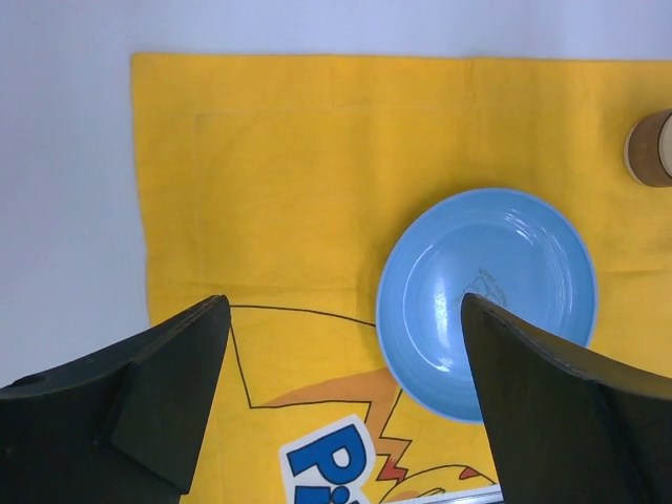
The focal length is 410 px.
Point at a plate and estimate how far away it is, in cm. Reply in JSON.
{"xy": [498, 244], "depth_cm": 36.0}
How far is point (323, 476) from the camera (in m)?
0.36
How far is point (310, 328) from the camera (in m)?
0.34
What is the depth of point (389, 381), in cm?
35.9
